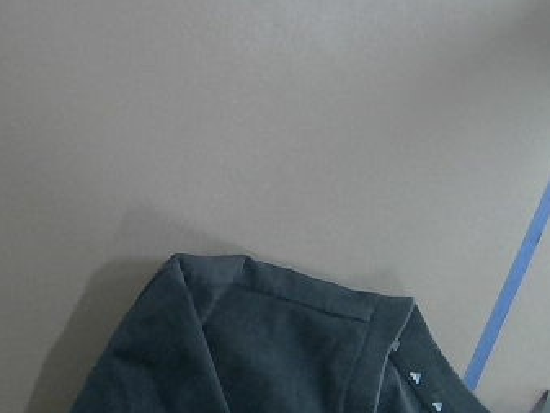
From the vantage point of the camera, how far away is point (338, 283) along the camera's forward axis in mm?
347

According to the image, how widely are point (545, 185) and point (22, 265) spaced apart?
0.914 feet

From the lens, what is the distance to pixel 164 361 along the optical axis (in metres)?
0.28

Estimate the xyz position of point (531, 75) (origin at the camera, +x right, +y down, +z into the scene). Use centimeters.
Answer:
(13.1, -6.7, 41.4)

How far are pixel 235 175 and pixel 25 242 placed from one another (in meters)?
0.09

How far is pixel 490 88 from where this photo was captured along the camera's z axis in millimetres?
398

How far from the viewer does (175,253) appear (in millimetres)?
296

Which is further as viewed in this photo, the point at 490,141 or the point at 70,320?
the point at 490,141

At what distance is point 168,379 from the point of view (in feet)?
0.94

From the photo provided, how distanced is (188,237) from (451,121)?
15.2cm

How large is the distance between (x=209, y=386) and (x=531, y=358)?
0.20 meters

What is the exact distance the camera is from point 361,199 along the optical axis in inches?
13.94

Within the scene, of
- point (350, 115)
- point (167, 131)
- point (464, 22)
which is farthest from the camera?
point (464, 22)

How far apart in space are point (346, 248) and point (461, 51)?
117mm

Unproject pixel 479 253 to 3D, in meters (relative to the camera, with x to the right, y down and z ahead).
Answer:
(0.101, 0.024, 0.393)

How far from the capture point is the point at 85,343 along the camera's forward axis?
28.3 cm

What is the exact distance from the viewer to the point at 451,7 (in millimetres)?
384

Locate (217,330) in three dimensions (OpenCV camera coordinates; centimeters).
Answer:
(-2.3, 5.0, 30.5)

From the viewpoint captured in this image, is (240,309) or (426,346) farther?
(426,346)

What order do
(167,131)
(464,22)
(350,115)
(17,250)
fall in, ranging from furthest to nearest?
(464,22) > (350,115) > (167,131) > (17,250)

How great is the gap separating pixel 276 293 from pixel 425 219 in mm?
92

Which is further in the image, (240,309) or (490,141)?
(490,141)

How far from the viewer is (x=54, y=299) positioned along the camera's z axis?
10.91 inches
